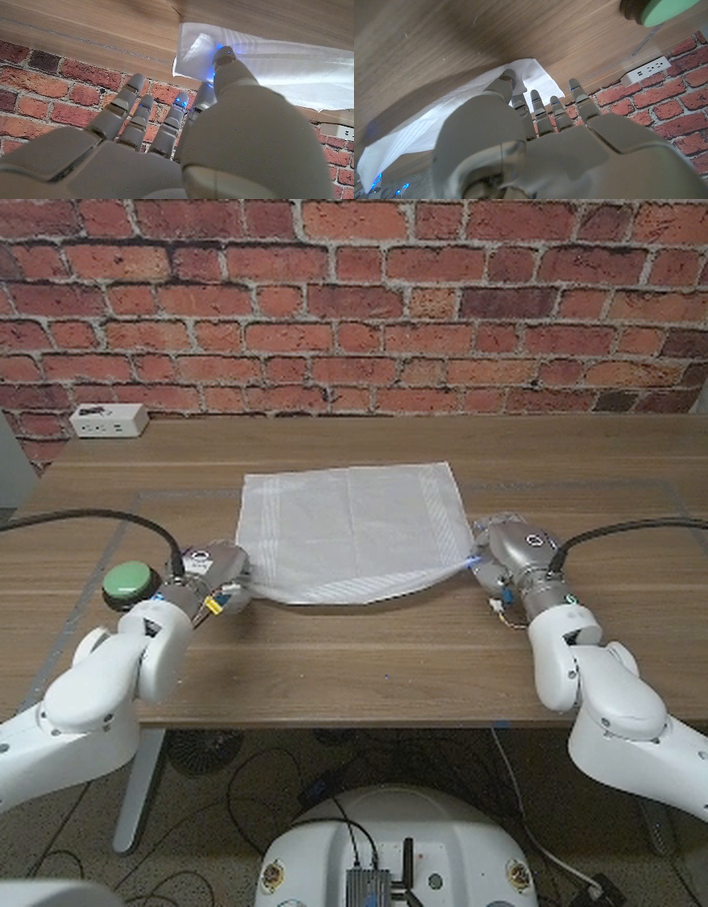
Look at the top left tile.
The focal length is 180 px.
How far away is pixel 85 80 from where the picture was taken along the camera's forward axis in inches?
23.42

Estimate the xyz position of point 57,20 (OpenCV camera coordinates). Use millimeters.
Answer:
(-189, -116, 284)

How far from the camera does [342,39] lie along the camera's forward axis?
178 millimetres

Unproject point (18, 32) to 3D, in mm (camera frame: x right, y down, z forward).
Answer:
(-359, -141, 402)

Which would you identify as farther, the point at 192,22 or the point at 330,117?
the point at 330,117

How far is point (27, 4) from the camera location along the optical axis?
0.827 feet

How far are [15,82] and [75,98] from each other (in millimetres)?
179

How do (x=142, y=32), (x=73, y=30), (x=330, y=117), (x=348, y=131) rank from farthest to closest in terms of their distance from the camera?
1. (x=348, y=131)
2. (x=330, y=117)
3. (x=73, y=30)
4. (x=142, y=32)

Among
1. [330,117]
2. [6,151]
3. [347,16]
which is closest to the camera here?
[347,16]

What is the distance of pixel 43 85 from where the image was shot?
56.6 centimetres

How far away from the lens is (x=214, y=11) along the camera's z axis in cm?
17.8

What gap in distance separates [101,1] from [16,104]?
1.828 ft

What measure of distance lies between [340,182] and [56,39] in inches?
45.75

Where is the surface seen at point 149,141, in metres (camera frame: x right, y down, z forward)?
(-0.099, 0.140, 0.631)

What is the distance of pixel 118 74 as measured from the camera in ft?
2.024

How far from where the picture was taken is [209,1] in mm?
165

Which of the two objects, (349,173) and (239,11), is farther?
(349,173)

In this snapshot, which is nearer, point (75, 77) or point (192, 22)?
point (192, 22)

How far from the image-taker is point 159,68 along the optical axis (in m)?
0.452

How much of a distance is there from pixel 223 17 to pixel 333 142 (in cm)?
91.4

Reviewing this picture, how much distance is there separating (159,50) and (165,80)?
0.288 m

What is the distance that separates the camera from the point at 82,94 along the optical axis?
591 millimetres
